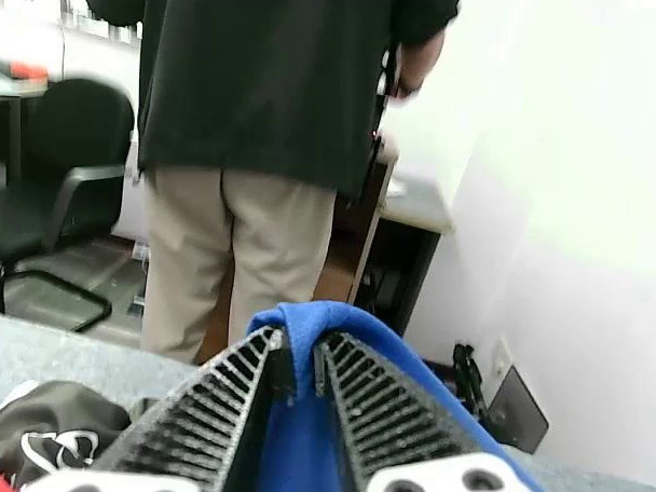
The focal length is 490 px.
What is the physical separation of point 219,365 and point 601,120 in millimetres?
1237

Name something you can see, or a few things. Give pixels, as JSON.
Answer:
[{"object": "blue shirt", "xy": [311, 320]}]

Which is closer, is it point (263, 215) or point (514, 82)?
point (263, 215)

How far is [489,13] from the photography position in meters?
1.63

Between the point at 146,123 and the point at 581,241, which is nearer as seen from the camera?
the point at 146,123

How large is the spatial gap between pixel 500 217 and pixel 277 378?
151.0 cm

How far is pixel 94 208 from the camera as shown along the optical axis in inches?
56.26

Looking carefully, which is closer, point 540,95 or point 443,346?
point 540,95

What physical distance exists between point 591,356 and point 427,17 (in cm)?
77.3

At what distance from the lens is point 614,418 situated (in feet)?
3.10

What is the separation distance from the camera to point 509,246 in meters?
1.45

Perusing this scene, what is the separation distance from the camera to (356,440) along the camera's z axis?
86mm

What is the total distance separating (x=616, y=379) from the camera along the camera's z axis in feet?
3.16

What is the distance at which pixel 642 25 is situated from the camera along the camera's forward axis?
103.2 cm

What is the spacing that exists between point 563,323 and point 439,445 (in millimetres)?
1210

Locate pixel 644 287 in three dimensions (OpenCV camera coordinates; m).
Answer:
(0.591, 0.078, 0.930)

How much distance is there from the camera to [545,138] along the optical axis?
133.8cm

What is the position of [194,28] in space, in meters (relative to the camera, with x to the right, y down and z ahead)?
(-0.181, -0.295, 0.665)
